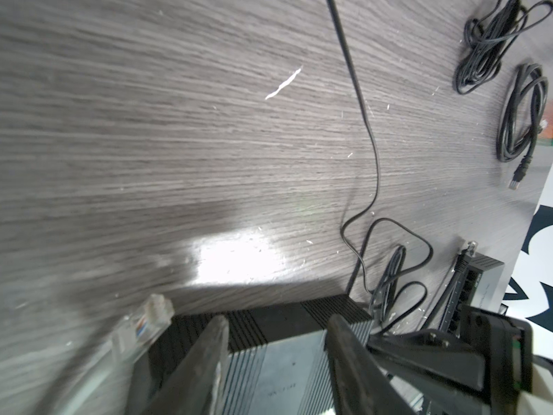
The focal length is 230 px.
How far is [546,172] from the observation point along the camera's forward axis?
470 millimetres

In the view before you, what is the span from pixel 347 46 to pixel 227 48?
6.9 cm

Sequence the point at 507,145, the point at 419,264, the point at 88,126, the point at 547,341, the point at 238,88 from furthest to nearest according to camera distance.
1. the point at 547,341
2. the point at 507,145
3. the point at 419,264
4. the point at 238,88
5. the point at 88,126

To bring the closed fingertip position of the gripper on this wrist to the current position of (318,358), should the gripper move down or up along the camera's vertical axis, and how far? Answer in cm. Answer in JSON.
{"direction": "down", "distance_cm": 3.5}

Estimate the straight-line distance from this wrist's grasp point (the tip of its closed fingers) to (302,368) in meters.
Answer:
0.055

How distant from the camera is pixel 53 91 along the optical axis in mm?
68

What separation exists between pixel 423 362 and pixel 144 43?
0.245 meters

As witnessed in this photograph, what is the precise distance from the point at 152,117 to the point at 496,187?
1.395ft

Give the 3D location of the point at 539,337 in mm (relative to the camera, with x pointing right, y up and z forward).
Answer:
(631, -292, 569)

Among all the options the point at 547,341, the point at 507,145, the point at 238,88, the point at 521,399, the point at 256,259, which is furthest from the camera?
the point at 547,341

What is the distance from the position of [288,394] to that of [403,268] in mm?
161

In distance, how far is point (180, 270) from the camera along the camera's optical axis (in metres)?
0.107

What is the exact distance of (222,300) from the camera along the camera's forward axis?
0.124m

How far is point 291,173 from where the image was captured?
125mm

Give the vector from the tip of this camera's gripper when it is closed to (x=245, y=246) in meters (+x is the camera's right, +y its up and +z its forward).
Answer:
(-0.015, 0.028, 0.026)

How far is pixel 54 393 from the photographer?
93mm

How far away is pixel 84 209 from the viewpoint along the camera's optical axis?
0.081m

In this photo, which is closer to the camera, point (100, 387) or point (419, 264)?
point (100, 387)

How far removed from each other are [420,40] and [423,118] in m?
0.052

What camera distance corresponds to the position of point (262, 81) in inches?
4.02

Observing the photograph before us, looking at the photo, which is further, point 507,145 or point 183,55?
point 507,145

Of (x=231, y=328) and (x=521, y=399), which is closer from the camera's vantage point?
(x=231, y=328)

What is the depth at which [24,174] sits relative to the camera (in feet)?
0.230

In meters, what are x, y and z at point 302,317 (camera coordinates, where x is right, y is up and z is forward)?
(0.015, -0.061, 0.141)

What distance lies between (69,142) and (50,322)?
0.062 m

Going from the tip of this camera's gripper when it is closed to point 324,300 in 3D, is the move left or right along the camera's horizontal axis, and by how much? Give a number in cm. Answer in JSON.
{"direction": "right", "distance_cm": 3.6}

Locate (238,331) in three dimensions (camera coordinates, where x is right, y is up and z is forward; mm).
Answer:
(-18, -57, 117)
